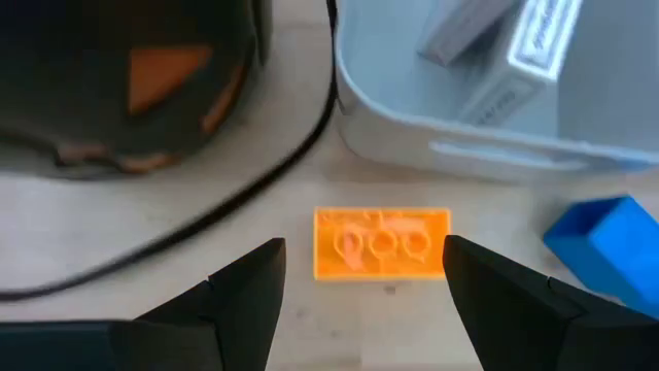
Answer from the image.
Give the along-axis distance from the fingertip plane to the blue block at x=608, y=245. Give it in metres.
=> 0.036 metres
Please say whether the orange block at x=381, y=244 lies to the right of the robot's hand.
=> yes
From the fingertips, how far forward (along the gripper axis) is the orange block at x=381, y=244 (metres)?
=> 0.043 metres
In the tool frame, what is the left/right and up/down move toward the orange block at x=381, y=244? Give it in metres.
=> right by 0.013 metres, then down by 0.023 metres
